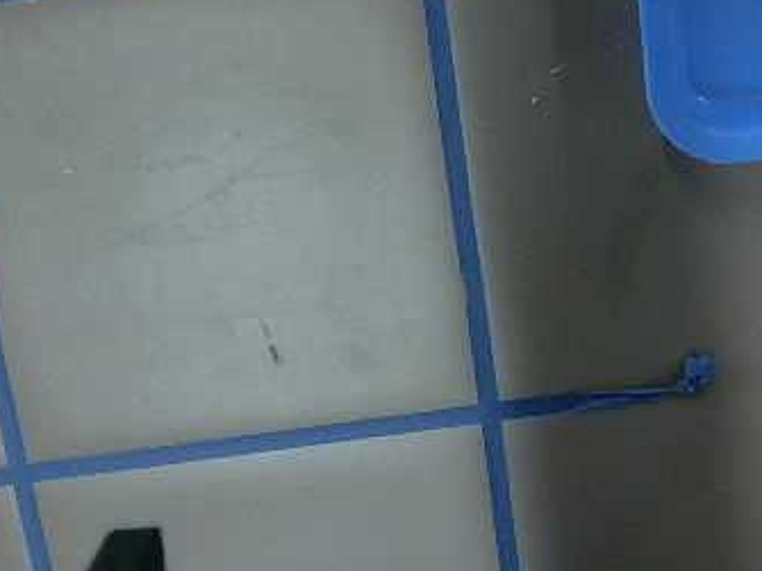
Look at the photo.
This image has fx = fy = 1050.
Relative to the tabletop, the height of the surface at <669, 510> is 0.0cm.
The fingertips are 34.8cm off the tabletop.
